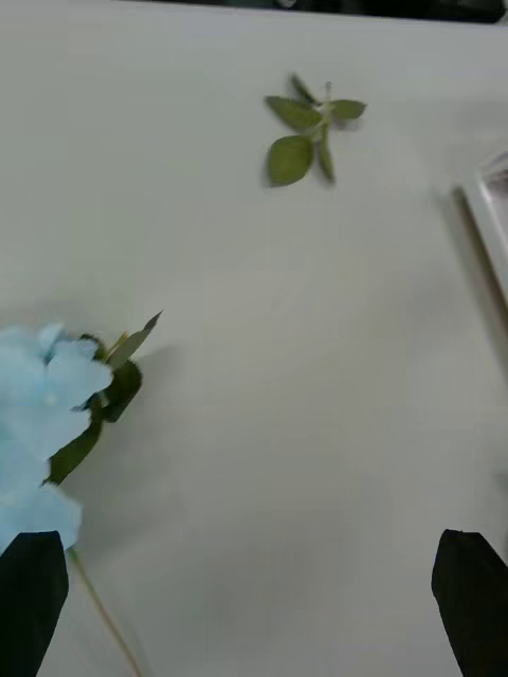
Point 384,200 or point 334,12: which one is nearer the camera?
Point 384,200
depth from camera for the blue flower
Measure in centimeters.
19.7 cm
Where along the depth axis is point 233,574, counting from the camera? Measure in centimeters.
31.9 cm
